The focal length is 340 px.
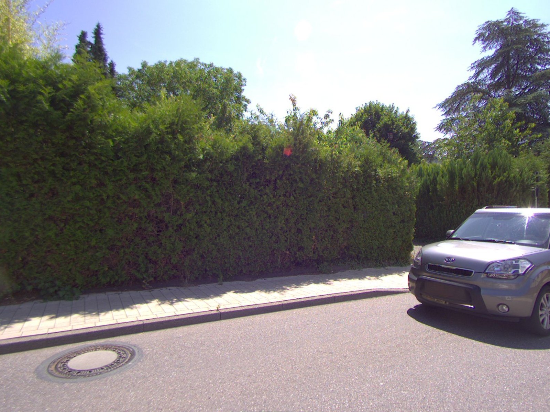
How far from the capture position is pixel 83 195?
211 inches

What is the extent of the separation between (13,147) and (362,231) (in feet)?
23.2

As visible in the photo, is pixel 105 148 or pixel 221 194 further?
pixel 221 194

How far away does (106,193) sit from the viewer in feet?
18.0

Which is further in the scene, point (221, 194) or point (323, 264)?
point (323, 264)

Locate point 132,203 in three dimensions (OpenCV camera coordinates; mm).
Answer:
(-2475, -43, 5893)

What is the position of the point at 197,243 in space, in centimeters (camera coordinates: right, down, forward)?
(-144, 66, 627)

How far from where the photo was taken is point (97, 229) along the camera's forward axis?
551 centimetres

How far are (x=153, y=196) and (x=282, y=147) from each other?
109 inches

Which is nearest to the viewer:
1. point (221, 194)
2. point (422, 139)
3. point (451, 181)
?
point (221, 194)

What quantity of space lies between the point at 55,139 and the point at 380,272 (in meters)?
6.72

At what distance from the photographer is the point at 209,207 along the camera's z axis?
6378 mm

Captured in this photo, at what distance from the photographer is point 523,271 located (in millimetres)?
4431

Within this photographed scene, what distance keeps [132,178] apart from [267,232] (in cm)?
280

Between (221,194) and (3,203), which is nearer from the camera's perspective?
(3,203)

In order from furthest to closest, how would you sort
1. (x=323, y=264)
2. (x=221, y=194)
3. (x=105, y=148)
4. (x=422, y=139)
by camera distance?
(x=422, y=139), (x=323, y=264), (x=221, y=194), (x=105, y=148)

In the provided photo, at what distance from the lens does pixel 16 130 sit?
4.81m

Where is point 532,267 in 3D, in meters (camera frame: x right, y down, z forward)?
(3.37, 0.77, 4.41)

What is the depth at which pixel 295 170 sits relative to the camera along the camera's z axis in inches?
296

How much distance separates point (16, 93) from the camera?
4808mm

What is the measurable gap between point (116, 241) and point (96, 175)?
108 cm

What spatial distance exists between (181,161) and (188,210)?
0.89m

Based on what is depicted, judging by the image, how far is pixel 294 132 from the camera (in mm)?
7470
